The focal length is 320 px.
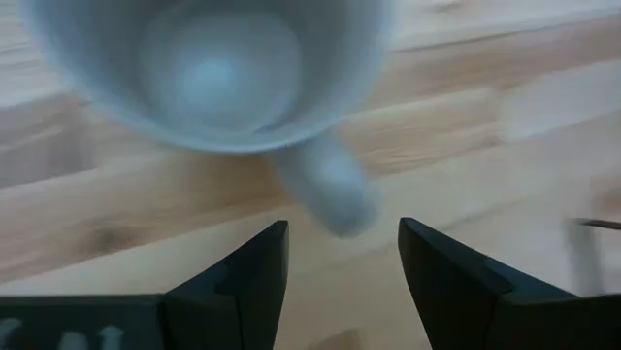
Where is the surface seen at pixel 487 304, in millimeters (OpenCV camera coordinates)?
(33, 24, 60)

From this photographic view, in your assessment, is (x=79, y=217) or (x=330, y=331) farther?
(x=330, y=331)

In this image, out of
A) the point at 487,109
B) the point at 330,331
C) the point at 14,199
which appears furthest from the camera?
the point at 487,109

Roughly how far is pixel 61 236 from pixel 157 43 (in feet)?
0.36

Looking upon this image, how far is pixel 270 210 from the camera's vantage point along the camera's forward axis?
7.28 inches

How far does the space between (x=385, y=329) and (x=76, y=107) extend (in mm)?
222

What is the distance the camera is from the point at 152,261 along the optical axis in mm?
167

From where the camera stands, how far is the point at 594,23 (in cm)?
26.1

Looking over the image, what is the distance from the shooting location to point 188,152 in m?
0.17

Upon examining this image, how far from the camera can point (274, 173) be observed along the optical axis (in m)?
0.18

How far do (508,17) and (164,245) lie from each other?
0.932 feet

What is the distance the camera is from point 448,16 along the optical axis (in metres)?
0.22

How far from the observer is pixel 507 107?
0.24 m

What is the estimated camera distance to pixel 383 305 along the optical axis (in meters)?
0.21

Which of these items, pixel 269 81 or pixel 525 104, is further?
pixel 525 104

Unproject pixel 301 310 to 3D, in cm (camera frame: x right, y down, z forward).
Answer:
(-0.8, 8.1, 19.2)

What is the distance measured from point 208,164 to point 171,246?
0.05 m

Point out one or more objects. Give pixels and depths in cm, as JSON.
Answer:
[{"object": "pale mug", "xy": [209, 72], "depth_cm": 17.3}]
